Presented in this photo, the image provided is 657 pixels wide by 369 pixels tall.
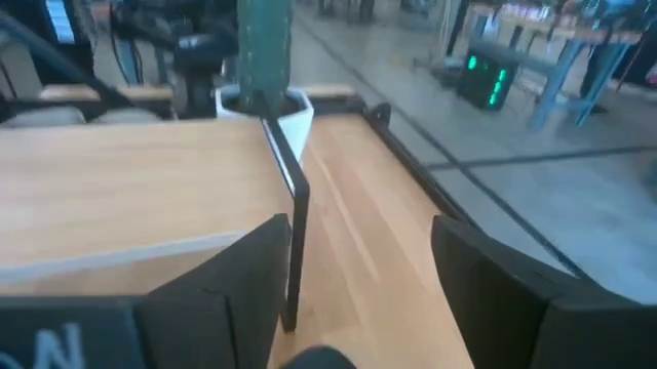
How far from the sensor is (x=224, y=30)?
0.515 metres

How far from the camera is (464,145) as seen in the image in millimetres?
2782

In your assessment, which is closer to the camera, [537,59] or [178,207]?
[178,207]

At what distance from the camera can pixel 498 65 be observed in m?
3.303

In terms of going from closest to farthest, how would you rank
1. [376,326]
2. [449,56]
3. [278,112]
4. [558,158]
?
[376,326] < [278,112] < [558,158] < [449,56]

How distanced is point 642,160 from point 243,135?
376.8 cm

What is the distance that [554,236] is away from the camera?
6.389 feet

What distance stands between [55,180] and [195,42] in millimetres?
325

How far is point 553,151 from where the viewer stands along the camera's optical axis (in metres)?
2.849

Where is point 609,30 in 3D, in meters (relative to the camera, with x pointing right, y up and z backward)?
(2.619, 1.427, -3.067)

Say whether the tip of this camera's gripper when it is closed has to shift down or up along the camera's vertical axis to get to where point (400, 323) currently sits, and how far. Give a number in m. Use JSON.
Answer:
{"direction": "down", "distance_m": 0.132}

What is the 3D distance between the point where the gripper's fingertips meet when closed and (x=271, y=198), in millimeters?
185

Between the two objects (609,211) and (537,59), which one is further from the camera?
(537,59)

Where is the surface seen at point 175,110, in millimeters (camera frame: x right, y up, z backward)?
(-328, 158, -715)

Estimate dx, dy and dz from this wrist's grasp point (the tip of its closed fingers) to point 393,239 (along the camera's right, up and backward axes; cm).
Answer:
(8.1, -5.8, -35.1)

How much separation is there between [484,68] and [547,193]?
1.710 metres

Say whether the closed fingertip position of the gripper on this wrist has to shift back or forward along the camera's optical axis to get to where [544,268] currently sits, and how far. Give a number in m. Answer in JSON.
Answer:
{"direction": "back", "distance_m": 0.035}

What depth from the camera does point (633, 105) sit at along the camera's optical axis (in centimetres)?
384.6

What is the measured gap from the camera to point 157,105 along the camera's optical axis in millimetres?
709

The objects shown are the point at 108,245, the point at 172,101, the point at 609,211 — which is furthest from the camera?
the point at 609,211

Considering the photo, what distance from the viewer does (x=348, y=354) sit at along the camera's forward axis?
32.4 cm

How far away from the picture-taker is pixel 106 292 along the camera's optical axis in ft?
1.154

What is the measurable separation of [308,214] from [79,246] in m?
0.298

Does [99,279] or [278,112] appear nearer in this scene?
[99,279]

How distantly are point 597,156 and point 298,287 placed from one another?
11.491ft

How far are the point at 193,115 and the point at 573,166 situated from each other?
2.997 metres

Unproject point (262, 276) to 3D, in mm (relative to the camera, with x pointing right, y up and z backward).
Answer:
(-17, -24, -85)
